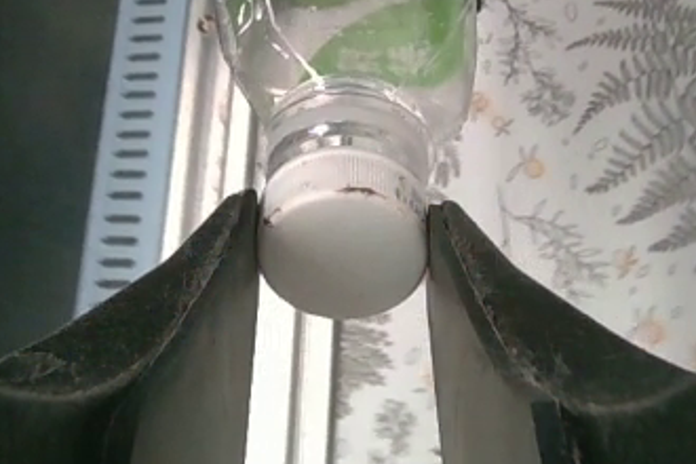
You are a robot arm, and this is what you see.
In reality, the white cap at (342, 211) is 1 in wide.
